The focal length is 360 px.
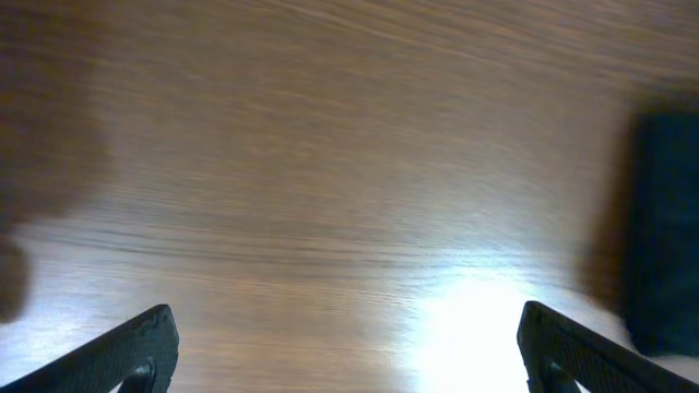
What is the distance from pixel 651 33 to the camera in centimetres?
24.6

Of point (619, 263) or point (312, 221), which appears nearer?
point (312, 221)

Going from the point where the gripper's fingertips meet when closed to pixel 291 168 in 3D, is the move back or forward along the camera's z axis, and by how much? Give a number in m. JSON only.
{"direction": "forward", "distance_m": 0.140}

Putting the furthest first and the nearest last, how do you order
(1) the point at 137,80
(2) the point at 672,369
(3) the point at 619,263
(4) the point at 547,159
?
(2) the point at 672,369, (3) the point at 619,263, (4) the point at 547,159, (1) the point at 137,80

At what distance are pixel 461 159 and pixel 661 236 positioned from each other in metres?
0.18

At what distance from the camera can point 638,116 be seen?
0.26 metres

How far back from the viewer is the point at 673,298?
0.937 ft

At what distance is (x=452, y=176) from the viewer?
0.25 m

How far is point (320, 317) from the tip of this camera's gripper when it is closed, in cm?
18.5

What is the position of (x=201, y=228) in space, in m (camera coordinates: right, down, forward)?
(-0.101, 0.021, 0.238)

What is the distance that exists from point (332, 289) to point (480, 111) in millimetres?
165

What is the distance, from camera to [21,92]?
7.92 inches

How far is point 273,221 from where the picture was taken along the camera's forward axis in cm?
24.4

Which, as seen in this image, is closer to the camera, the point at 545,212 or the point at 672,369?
the point at 545,212

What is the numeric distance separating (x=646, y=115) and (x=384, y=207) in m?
0.21

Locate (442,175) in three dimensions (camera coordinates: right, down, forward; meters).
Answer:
(0.065, -0.016, 0.252)

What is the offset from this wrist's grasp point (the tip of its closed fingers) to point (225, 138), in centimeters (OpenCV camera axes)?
(-7.9, -7.1, 12.9)

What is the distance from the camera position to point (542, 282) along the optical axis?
291 mm

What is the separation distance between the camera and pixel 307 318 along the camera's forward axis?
26.8 cm

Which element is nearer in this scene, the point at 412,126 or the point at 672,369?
the point at 412,126

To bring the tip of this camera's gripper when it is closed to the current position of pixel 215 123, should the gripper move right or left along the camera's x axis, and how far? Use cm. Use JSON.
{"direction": "left", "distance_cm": 8.4}

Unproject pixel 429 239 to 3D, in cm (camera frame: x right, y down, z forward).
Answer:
(5.8, 3.1, 26.5)

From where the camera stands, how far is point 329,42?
8.56 inches

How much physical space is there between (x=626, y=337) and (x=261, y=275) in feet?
1.09

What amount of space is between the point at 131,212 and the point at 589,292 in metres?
0.36

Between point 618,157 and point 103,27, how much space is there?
1.178 feet

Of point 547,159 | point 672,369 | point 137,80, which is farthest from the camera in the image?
point 672,369
